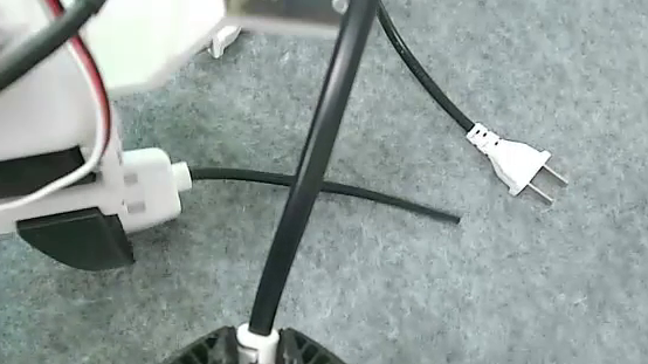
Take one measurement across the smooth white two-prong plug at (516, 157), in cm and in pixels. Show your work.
Real size ≈ 2.1 cm
Endpoints: (506, 184), (523, 143)
Size in the image = √((523 - 506)² + (184 - 143)²) = 44 px
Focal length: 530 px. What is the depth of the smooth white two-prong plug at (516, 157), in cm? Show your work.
Depth = focal length · real size / size in the image = 530 · 2.1 / 44 = 25.3 cm
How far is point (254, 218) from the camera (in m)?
0.245
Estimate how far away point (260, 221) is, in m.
0.245
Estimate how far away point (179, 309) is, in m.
0.231
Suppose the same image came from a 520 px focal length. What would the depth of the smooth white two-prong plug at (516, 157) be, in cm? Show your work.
Depth = focal length · real size / size in the image = 520 · 2.1 / 44 = 24.8 cm
